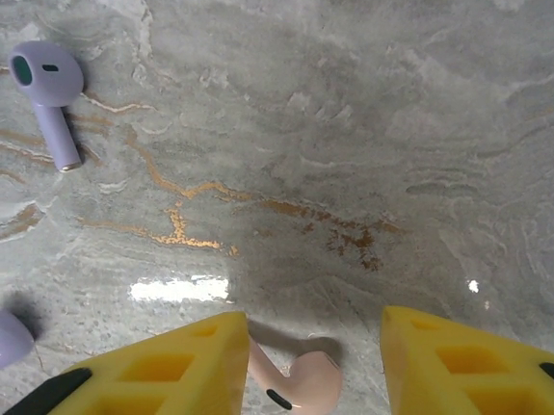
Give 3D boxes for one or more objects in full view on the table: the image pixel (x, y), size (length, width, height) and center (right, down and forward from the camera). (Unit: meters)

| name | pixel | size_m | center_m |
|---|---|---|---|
| purple wireless earbud | [52, 79] | [0.031, 0.011, 0.015] | [-0.057, -0.025, 0.098] |

